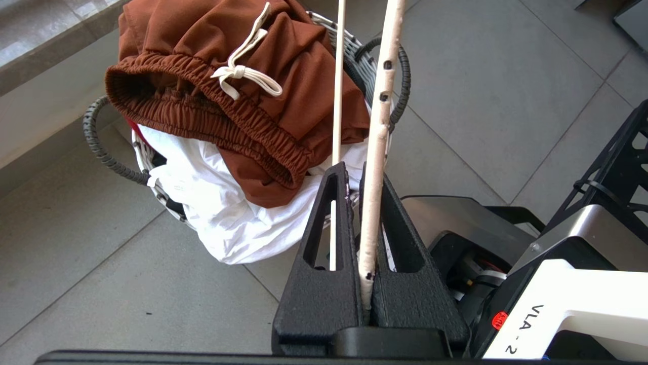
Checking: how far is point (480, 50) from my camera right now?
1.015 m
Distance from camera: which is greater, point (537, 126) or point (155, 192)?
point (537, 126)
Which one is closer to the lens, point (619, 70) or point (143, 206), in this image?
point (143, 206)
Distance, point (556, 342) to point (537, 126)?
0.846 m
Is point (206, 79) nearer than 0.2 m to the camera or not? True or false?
false
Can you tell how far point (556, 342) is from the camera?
0.336 m
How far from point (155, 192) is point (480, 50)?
1.006 m
